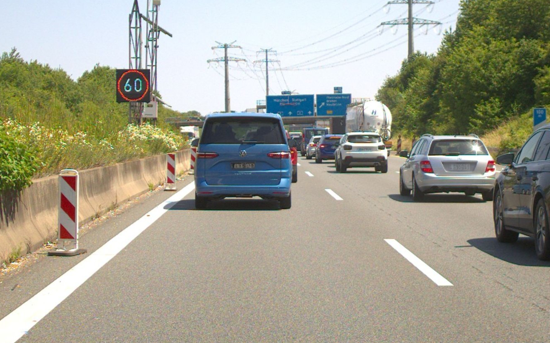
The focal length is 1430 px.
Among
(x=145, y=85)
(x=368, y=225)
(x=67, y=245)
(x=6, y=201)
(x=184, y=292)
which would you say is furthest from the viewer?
(x=145, y=85)

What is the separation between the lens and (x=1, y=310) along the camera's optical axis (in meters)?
11.9

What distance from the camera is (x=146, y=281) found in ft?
46.9

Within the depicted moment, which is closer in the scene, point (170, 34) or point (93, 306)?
point (93, 306)

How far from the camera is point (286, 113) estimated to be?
27631 millimetres

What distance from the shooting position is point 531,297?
13117 mm

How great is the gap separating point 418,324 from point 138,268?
204 inches

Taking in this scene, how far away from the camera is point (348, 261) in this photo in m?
16.9

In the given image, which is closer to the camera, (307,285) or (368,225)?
(307,285)

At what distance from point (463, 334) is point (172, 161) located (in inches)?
1262

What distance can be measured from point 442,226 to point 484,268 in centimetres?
671

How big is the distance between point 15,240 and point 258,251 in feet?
11.0

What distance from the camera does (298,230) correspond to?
21537mm

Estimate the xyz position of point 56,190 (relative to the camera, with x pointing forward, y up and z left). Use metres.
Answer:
(19.94, -0.26, 3.05)

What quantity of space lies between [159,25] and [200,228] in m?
31.3

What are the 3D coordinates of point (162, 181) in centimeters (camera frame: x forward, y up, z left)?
(3646, -24, 288)

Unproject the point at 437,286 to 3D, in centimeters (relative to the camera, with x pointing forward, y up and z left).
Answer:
(1391, -111, -158)

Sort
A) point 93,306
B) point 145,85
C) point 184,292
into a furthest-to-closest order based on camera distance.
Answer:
point 145,85 → point 184,292 → point 93,306

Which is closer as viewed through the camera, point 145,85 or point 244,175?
point 244,175

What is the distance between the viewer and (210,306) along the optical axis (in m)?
12.4

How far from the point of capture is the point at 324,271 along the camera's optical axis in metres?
15.4

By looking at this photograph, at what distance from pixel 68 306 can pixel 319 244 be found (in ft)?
23.5

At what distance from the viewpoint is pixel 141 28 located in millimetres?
47595
